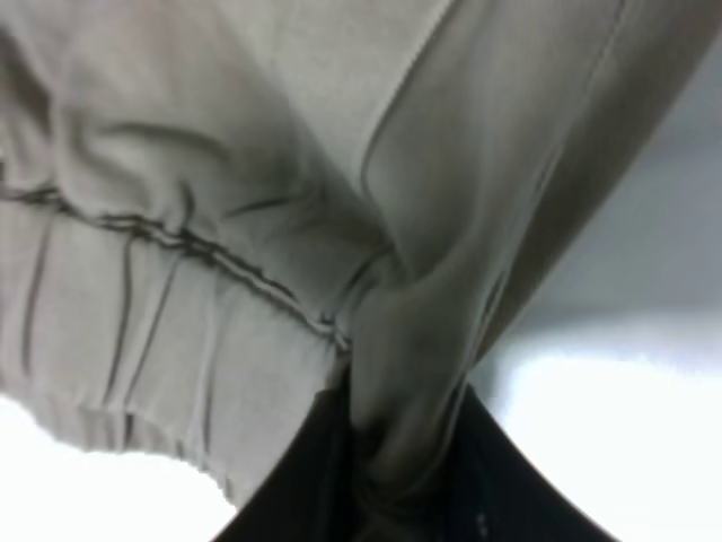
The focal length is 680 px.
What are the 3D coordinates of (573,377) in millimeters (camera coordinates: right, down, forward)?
(41, 21, 132)

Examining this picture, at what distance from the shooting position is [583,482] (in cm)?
13.7

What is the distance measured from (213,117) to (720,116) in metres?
0.090

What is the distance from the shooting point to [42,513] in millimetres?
181

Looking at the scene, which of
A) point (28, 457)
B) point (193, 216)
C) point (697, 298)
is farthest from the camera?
point (28, 457)

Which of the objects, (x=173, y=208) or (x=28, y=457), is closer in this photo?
(x=173, y=208)

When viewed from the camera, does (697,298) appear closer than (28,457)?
Yes

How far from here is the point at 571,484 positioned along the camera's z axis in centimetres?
13.9

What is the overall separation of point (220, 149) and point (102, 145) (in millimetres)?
26

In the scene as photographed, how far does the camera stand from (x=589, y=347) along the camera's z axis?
0.129m

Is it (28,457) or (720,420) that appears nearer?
(720,420)

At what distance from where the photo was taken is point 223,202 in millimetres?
139

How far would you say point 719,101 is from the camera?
110 millimetres

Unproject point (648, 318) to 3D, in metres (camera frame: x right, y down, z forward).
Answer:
(0.052, 0.009, 0.124)

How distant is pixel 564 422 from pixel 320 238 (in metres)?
0.060

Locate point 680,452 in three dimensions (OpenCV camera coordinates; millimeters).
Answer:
(60, 35, 130)

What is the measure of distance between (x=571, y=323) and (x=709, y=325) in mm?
23

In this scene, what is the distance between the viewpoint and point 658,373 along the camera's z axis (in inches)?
4.99

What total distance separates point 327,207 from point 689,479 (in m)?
0.086

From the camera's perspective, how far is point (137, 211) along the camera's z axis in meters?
0.145

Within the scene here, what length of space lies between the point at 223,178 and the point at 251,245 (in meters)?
0.014

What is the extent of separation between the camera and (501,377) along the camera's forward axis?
13.5 centimetres

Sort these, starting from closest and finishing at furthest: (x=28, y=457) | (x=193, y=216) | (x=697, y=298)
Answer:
(x=697, y=298), (x=193, y=216), (x=28, y=457)
